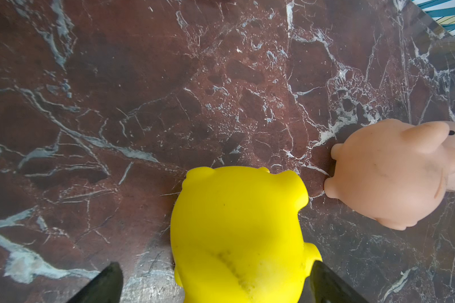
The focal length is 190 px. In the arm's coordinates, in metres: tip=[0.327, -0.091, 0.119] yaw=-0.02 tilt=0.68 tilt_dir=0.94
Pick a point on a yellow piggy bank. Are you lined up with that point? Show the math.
Yellow piggy bank: at (238, 227)
Spot straight below the gripper: (196, 249)
Gap right in the image ≈ 0.022 m
Gap up in the image ≈ 0.014 m
Image right, in the arm's axes = (cos(yaw), sin(yaw)) = (cos(-0.02), sin(-0.02)) = (1.000, -0.020)
Image up, in the arm's axes = (-sin(yaw), cos(yaw)) = (0.020, 1.000)
Move = gap right × image right + gap up × image up = 0.022 × (1.000, -0.020) + 0.014 × (0.020, 1.000) = (0.022, 0.014) m
Goal = tip + move = (0.327, -0.091) + (0.022, 0.014) = (0.349, -0.077) m
Length of the move = √(0.022² + 0.014²) = 0.026 m
Lined up (within 0.02 m)? 0.026 ≥ 0.02, so no
